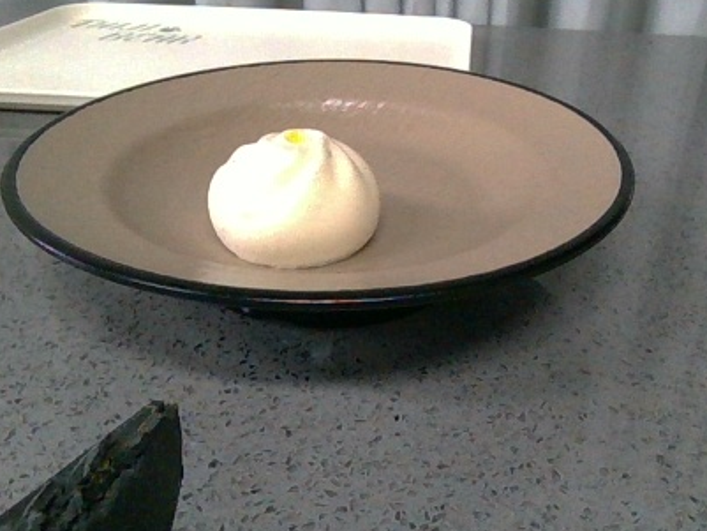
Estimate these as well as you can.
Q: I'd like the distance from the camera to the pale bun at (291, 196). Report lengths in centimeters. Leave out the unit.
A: 22.0
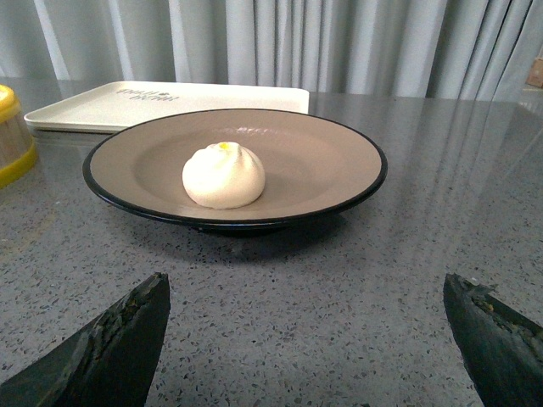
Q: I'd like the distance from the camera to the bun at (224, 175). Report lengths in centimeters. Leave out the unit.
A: 21.8
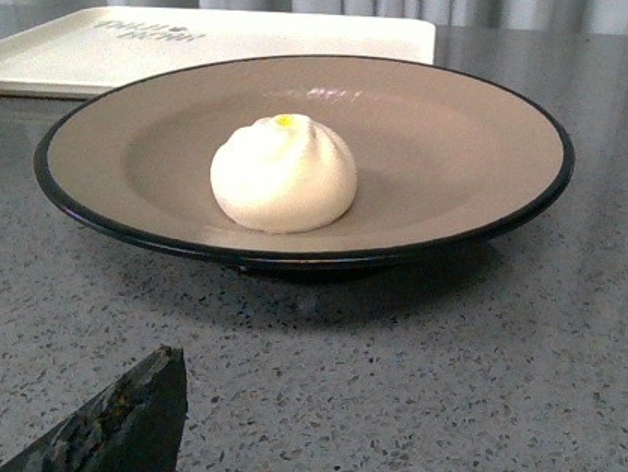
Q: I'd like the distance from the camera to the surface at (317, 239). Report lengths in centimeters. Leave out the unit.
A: 19.7
